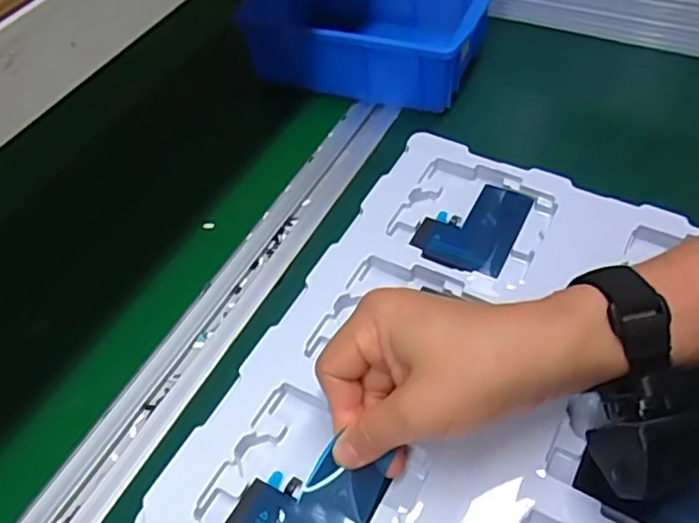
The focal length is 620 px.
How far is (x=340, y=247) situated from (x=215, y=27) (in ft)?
1.438

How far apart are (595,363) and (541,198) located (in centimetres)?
17.3

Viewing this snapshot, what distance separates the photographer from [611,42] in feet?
1.864

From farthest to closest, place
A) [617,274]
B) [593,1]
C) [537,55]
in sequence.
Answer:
1. [537,55]
2. [593,1]
3. [617,274]

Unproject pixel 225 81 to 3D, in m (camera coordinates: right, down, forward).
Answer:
(-0.152, -0.221, 0.755)

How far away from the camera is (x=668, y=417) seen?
0.255 metres

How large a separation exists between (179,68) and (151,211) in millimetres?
180

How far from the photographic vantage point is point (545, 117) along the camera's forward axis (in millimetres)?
631

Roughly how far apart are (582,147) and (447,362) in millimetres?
433

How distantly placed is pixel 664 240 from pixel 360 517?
255mm

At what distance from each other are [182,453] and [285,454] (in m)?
0.052

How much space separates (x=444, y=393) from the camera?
25.9 cm

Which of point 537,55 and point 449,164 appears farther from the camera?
point 537,55

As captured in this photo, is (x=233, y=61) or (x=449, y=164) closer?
(x=449, y=164)

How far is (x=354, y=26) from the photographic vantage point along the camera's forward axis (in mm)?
613

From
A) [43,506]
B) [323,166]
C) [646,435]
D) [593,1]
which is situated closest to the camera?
[646,435]

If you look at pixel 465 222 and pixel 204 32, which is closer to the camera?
pixel 465 222

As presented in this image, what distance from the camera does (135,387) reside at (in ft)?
1.240

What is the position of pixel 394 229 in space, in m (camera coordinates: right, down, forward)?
(0.030, -0.022, 0.409)

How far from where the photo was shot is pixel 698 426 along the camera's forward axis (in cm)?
26.0

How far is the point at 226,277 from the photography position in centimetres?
42.7

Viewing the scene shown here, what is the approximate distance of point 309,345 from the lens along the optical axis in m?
0.351

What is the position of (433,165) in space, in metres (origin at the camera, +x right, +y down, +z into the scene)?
(0.060, -0.068, 0.438)
